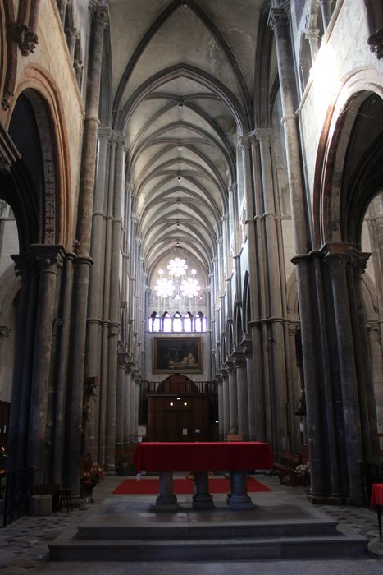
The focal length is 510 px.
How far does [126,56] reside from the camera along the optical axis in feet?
70.9

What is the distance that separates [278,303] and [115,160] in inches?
376

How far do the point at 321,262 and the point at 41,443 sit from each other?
754cm

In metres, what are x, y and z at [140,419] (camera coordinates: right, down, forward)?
(-4.15, 10.74, 41.56)

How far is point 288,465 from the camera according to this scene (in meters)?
15.4

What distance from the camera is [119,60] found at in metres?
21.5

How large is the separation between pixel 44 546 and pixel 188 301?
1586 inches

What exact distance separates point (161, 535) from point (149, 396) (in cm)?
3246

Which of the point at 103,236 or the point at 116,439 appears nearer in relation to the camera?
the point at 103,236

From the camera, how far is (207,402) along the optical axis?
39.8 metres

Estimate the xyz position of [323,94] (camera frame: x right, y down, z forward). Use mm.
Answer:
(3108, -4546, 11984)

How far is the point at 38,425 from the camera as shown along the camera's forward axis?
34.2ft

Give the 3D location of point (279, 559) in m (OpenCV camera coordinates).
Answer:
(1.20, 3.72, 6.98)

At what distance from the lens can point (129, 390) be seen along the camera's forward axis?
102ft

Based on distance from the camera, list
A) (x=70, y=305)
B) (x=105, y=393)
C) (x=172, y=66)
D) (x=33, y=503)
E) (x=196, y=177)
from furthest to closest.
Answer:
(x=196, y=177) → (x=172, y=66) → (x=105, y=393) → (x=70, y=305) → (x=33, y=503)

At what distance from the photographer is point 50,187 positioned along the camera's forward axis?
11.8 m

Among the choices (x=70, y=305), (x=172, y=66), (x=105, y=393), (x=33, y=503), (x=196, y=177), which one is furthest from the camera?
(x=196, y=177)

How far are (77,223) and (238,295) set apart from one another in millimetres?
13761

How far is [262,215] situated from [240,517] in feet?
46.6

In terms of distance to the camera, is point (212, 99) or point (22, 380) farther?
point (212, 99)

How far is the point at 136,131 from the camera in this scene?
27.5 metres

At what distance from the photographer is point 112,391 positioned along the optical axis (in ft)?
64.7

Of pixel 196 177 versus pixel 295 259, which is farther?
pixel 196 177
